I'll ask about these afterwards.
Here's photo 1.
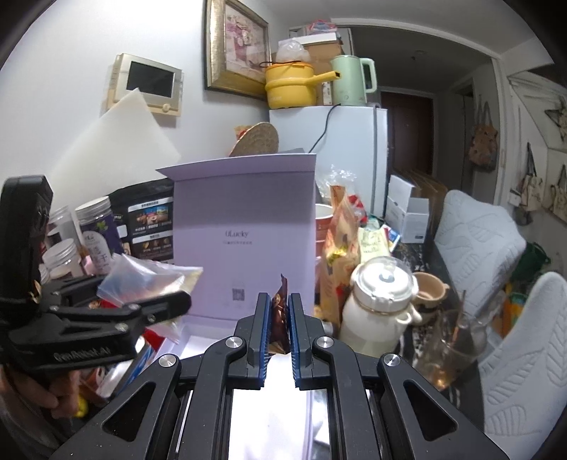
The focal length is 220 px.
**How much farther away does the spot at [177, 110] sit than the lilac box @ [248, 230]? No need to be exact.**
7 inches

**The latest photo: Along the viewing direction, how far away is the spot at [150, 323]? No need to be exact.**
5 inches

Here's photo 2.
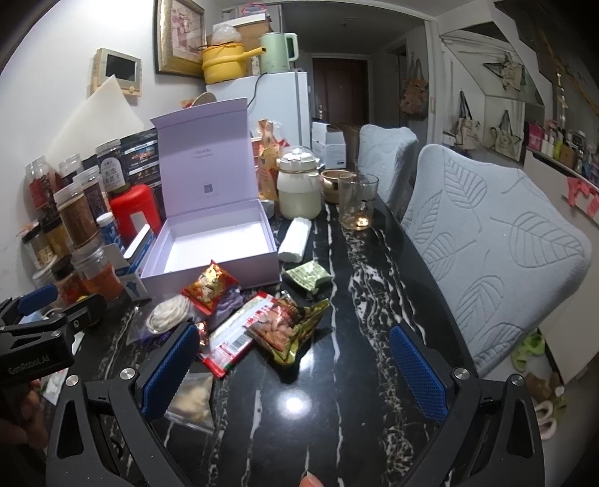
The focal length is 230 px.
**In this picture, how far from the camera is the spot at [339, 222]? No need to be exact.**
20 inches

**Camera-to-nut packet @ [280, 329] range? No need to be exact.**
9 inches

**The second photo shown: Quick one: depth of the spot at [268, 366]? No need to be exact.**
10 inches

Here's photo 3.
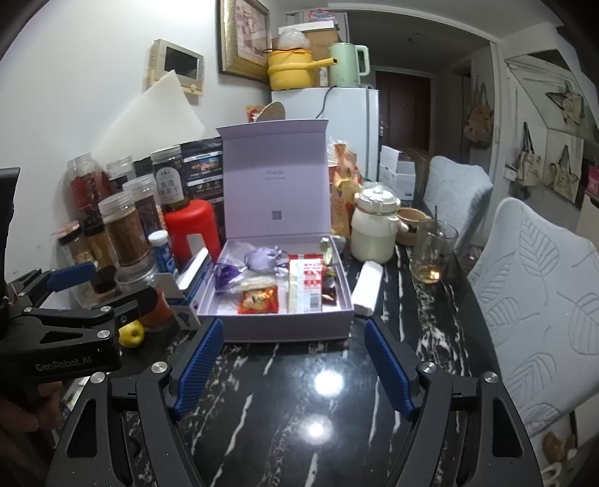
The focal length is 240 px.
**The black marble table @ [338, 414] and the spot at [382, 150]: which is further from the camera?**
the spot at [382, 150]

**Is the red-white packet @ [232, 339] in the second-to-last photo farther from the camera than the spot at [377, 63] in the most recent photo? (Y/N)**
N

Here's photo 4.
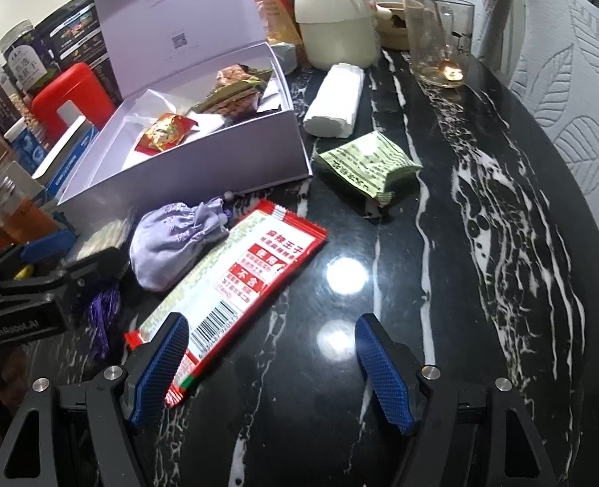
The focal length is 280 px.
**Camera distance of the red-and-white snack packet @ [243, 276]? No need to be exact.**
6 inches

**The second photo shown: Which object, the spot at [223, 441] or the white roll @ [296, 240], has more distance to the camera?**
the white roll @ [296, 240]

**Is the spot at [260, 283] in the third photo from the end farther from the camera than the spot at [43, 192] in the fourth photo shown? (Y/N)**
Y

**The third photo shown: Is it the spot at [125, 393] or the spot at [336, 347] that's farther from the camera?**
the spot at [336, 347]

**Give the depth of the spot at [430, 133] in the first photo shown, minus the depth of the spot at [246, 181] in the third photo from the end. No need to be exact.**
82 inches

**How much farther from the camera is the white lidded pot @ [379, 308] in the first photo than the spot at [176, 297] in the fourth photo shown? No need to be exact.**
3 inches

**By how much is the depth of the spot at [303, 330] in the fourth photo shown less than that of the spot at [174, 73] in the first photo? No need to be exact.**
11 inches

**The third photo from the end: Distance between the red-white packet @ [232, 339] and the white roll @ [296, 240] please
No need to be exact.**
9 inches

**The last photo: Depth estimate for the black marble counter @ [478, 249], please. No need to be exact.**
6 inches

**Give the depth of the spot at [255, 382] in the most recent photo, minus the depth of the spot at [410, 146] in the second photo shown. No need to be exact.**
-15 inches

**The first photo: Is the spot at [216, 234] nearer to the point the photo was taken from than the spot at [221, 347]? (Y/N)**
N

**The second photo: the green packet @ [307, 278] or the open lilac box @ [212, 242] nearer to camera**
the green packet

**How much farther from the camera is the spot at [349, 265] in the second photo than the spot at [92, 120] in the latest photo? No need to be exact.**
6 inches

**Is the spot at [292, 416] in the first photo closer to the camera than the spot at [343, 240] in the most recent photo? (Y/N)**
N

